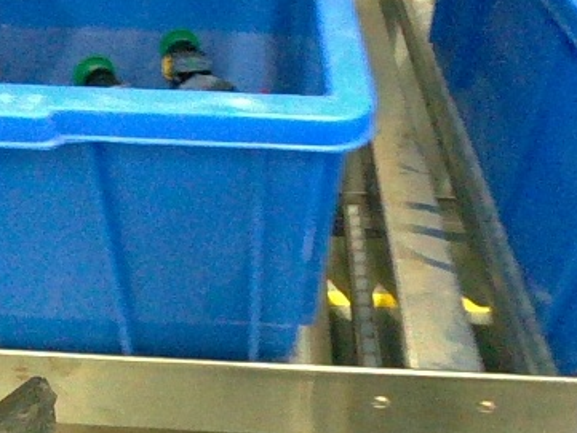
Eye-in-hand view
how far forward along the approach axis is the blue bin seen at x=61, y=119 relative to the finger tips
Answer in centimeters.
I'd say 14.1 centimeters.
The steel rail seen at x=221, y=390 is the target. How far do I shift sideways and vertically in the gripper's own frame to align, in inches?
The in-plane displacement from the gripper axis to the steel rail seen at x=221, y=390 amounts to 0.9 inches left and 5.2 inches down.
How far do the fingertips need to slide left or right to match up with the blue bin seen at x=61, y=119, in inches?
I'd say 3.0 inches left.
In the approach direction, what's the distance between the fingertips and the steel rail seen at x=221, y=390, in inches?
About 5.9 inches.
